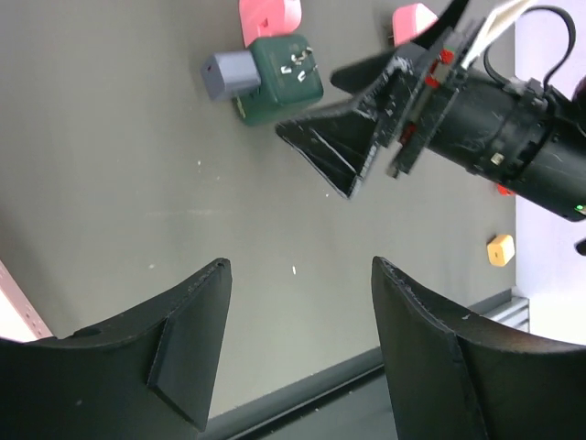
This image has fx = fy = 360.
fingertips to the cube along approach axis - 18.0 cm
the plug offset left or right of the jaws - left 5.3 cm
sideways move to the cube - left 1.7 cm
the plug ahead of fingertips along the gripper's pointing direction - 16.5 cm
